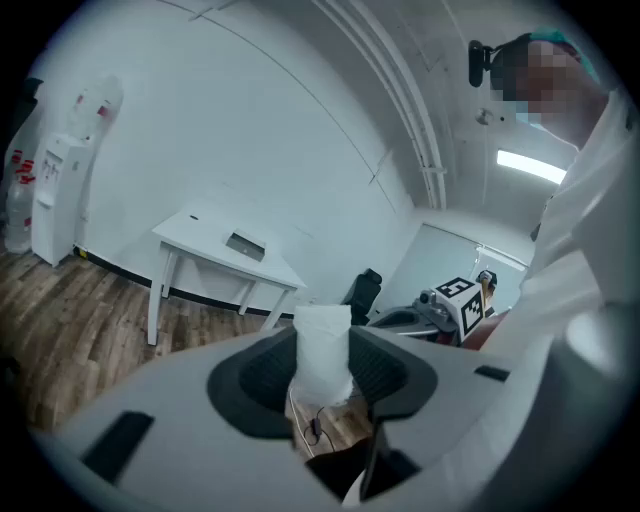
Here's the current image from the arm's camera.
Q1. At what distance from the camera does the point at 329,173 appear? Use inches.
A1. 50.1 inches from the camera.

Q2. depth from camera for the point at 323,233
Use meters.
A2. 1.524 meters from the camera.

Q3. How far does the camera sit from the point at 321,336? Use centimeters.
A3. 9.4 centimeters from the camera.

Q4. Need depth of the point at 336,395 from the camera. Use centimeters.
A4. About 8.6 centimeters from the camera.

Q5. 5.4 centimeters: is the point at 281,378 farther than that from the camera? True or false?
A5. true

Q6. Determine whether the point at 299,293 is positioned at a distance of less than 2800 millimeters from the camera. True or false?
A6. true

